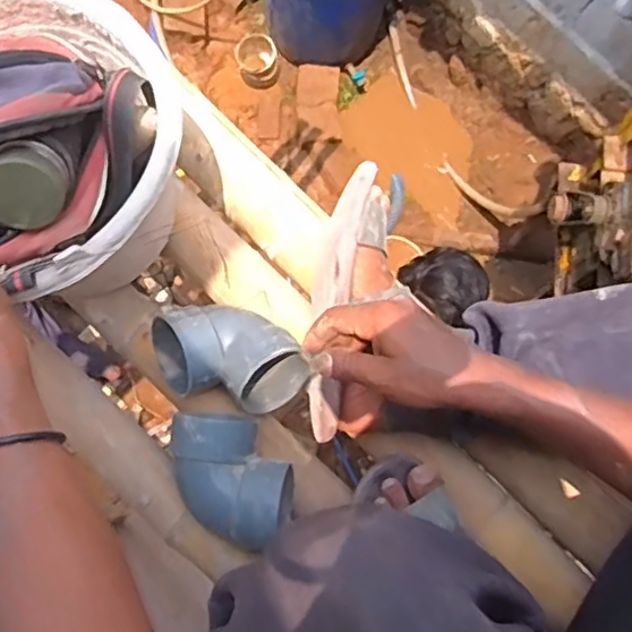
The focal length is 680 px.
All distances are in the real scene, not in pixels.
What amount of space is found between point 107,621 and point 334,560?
0.152 metres

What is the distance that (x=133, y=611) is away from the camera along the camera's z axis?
13.88 inches

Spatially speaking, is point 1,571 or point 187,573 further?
point 187,573

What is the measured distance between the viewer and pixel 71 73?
1.613 ft

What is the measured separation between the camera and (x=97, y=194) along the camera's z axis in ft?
1.699

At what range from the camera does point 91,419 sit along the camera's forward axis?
65.7 cm

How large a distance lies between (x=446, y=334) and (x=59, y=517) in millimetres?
267

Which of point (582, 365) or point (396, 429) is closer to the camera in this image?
point (582, 365)

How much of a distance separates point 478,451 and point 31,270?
43.6cm

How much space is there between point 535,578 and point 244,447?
0.301 meters

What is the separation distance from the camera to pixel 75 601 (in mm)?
342

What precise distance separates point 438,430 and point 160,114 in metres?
0.386

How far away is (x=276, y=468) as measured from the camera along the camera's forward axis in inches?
23.92

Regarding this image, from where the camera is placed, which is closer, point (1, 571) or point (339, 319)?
point (1, 571)

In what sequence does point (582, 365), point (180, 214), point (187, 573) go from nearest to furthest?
1. point (582, 365)
2. point (187, 573)
3. point (180, 214)

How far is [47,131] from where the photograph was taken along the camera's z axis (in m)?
0.469

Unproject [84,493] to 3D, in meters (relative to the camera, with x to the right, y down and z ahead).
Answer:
(-0.136, 0.104, 0.393)

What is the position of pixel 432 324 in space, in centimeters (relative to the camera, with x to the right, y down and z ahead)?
(7.8, 0.6, 46.4)

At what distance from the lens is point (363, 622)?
0.775 ft

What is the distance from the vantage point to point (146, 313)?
2.330 ft

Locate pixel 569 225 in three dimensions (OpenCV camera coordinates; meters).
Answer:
(0.822, -0.293, 2.259)

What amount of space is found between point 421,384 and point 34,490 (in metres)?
0.248

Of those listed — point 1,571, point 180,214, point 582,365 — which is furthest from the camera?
point 180,214
